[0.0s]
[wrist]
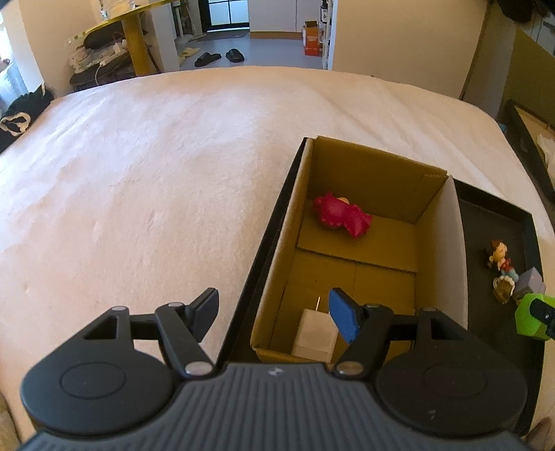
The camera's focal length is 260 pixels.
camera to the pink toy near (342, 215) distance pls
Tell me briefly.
It's about 10.5 inches away.
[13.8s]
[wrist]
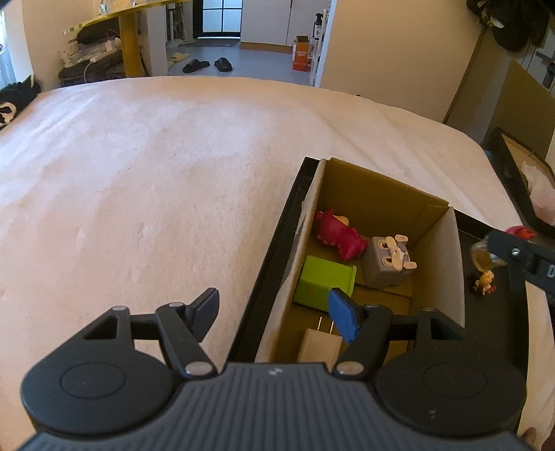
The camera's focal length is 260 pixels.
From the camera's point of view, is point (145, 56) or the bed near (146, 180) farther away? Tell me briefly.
Point (145, 56), it's more distant.
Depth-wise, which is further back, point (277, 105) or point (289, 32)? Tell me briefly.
The farther one is point (289, 32).
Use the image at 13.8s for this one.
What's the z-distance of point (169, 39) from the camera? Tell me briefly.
About 89.1 inches.
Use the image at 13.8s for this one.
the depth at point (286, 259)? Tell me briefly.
11.2 inches, roughly.
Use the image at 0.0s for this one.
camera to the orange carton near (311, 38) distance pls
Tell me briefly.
It's about 66.1 inches away.
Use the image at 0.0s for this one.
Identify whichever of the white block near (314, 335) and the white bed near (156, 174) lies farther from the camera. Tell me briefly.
The white bed.
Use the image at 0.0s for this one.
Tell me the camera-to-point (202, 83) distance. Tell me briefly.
The camera is 22.1 inches from point (202, 83).
